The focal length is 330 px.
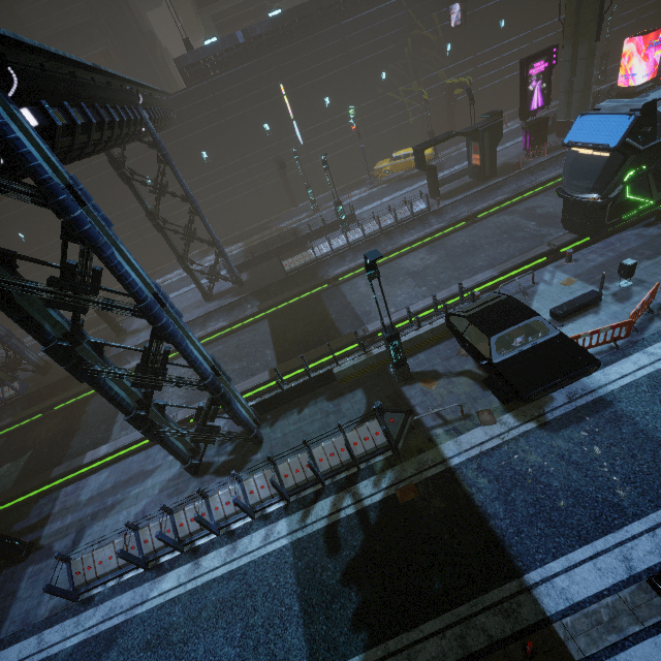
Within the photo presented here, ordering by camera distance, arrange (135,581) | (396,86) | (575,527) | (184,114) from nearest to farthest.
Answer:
(575,527), (135,581), (184,114), (396,86)

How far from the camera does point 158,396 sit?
1878 centimetres

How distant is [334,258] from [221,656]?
64.2ft

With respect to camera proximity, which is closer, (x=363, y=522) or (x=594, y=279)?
(x=363, y=522)

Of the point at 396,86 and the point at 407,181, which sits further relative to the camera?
the point at 396,86

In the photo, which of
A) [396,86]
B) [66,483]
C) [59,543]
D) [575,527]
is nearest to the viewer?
[575,527]

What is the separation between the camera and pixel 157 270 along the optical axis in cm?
3331

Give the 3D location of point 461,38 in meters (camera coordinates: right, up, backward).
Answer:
(12.01, 26.82, -30.38)

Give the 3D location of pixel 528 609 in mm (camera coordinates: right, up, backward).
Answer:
(4096, -5785, -6844)

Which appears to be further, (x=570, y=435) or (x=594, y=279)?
(x=594, y=279)

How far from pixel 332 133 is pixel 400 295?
21715 millimetres

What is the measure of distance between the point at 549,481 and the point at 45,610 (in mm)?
15318

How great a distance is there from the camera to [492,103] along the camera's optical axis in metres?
34.1

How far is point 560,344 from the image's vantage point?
30.1 feet

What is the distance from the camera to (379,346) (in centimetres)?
1321

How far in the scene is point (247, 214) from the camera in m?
33.6

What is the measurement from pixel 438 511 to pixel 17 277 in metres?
11.7

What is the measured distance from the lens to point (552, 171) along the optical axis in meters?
22.0

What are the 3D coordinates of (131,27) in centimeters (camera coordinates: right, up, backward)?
(-2090, 3187, -3475)

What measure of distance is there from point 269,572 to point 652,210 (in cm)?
2299

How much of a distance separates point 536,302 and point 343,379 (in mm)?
8307

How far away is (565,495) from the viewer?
26.6ft

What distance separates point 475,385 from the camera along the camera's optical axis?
11.2m
